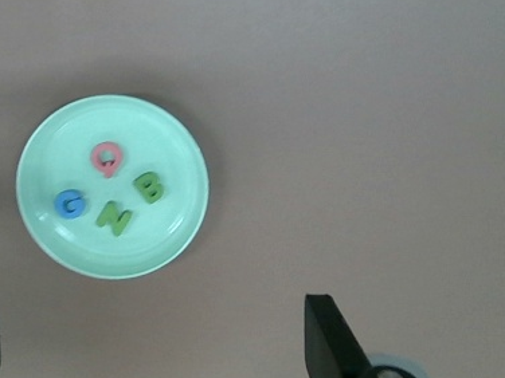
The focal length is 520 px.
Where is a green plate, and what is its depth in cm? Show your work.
Pixel: (133, 213)
Edge pixels: (16, 186), (207, 186)
Size in the image = 207 - 16 = 191 px
Actual size ≈ 19.8 cm
Distance from the camera = focal length · actual size / size in the image = 520 · 19.8 / 191 = 53.9 cm
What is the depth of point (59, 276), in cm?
58.4
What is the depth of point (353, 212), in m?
0.568
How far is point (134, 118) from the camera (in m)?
0.549
